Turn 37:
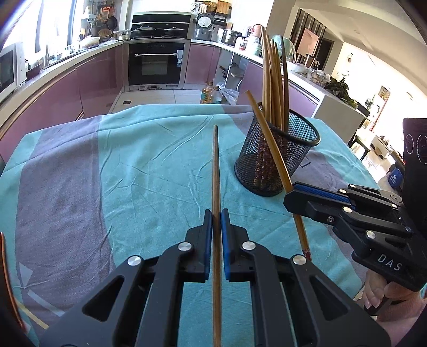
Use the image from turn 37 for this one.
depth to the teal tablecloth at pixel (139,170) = 20cm
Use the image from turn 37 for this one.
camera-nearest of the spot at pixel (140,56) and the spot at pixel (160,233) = The spot at pixel (160,233)
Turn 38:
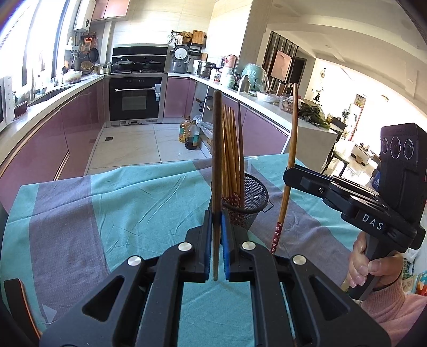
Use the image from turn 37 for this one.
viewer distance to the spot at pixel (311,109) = 67cm
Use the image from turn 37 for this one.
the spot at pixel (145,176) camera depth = 19cm
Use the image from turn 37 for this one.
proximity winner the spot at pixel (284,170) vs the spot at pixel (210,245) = The spot at pixel (210,245)
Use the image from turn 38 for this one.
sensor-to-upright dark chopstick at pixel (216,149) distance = 11cm
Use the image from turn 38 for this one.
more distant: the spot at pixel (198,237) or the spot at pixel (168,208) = The spot at pixel (168,208)
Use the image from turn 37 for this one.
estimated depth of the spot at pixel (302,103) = 71cm
